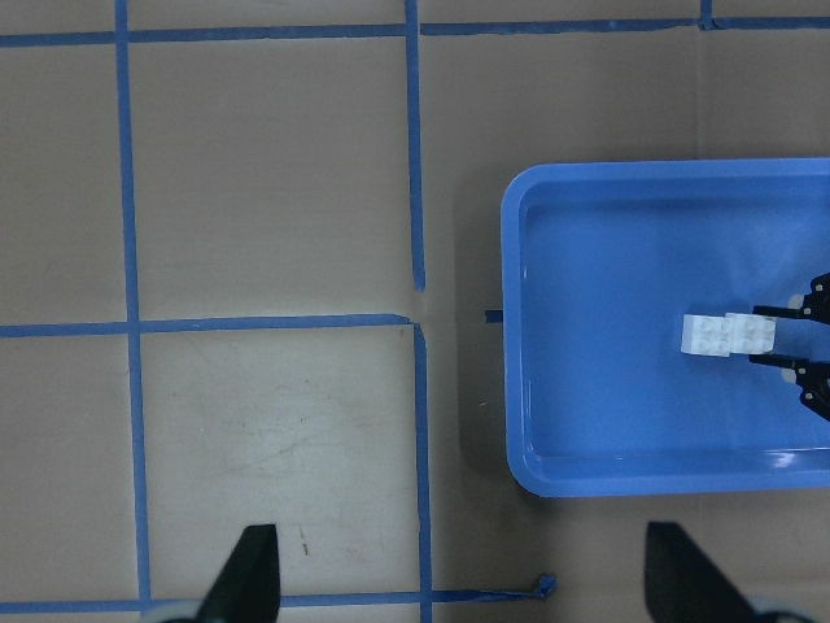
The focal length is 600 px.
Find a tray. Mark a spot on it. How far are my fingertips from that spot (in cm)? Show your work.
Where the fingertips would meet: at (465, 529), depth ≈ 16.0 cm
Tray: at (584, 390), depth ≈ 51.0 cm
Forward = object depth - fingertip depth = 51.0 - 16.0 = 35.0 cm
Right of the fingertips ≈ 12.8 cm
Down from the fingertips ≈ 0.7 cm
Distance = √(forward² + right² + down²) = √(35.0² + 12.8² + 0.7²) = 37.3 cm
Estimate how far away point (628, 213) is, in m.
0.505
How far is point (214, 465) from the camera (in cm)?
51.1
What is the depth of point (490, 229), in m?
0.506
